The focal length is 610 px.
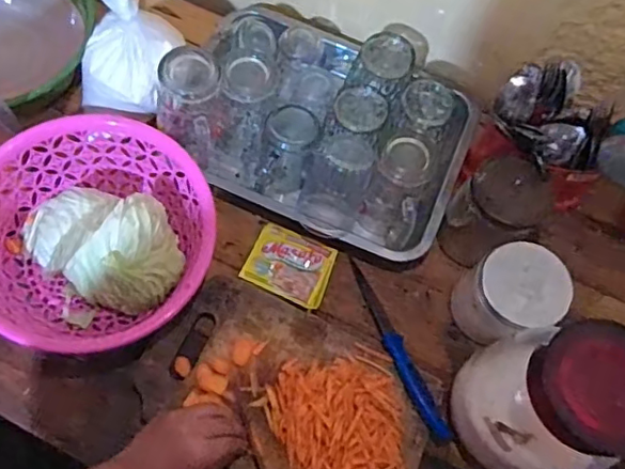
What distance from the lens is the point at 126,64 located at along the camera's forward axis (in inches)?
25.39

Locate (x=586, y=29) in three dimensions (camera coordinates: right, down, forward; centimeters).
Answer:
(27.8, -21.3, 66.6)

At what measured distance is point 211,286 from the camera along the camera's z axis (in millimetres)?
674

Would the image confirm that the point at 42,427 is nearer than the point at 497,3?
Yes

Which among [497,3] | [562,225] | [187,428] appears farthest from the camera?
[562,225]

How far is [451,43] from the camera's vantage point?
2.433 ft

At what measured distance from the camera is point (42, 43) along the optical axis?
74.5 cm

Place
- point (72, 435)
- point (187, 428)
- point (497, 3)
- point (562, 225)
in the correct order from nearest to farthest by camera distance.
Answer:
point (187, 428), point (72, 435), point (497, 3), point (562, 225)

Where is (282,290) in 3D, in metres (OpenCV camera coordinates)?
(-0.036, 0.062, 0.685)

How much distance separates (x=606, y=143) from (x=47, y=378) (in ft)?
2.031

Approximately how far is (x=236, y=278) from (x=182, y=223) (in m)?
0.091

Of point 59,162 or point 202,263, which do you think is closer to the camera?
point 202,263

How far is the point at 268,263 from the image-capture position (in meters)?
0.701

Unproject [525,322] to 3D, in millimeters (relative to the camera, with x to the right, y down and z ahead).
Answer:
(200, 84, 619)

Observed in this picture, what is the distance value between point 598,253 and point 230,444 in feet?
1.614

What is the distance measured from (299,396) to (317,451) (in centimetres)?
5.5

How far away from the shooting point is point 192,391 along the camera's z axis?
622mm

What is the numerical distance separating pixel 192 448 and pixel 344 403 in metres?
0.165

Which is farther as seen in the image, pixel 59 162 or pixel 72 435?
pixel 59 162

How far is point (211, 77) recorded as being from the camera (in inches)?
23.86

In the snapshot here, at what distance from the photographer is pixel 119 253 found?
0.601m

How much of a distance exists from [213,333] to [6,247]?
0.835 ft

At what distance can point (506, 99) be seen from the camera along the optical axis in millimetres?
670
